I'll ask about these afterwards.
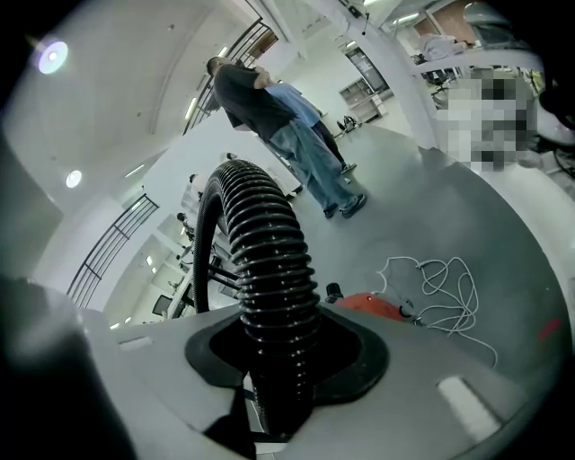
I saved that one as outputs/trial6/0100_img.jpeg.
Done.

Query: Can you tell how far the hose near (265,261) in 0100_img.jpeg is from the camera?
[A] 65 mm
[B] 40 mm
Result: [A] 65 mm
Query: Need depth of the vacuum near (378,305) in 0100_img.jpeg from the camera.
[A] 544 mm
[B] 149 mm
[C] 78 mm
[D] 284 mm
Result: [D] 284 mm
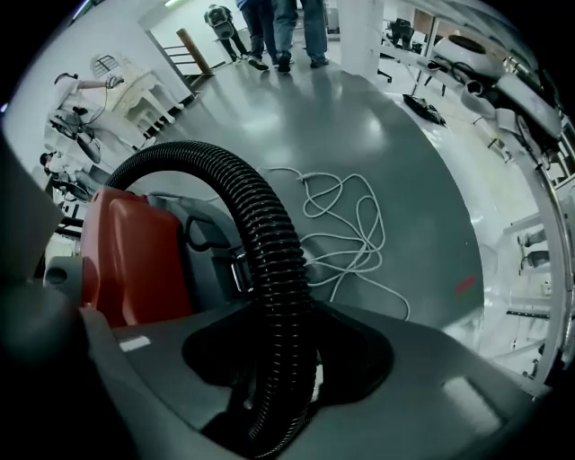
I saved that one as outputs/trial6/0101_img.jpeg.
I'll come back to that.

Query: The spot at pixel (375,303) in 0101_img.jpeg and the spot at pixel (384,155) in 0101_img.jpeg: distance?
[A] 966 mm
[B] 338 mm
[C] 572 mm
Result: [C] 572 mm
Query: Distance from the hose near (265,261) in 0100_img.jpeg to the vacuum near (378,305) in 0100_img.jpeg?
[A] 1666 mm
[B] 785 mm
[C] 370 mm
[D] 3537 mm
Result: [C] 370 mm
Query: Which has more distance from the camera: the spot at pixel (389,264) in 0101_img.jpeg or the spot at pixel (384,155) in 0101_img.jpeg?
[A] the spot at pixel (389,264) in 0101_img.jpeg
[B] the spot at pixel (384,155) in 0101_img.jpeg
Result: [B] the spot at pixel (384,155) in 0101_img.jpeg
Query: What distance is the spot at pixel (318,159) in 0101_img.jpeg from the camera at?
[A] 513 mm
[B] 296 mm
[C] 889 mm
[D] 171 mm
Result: [A] 513 mm
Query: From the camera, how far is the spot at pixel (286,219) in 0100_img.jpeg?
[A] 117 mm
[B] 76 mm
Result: [B] 76 mm
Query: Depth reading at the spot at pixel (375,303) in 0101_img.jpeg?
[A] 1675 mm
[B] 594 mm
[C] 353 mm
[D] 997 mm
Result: [C] 353 mm
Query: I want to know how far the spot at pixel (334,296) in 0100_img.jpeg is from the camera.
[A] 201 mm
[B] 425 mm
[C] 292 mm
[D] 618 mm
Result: [B] 425 mm
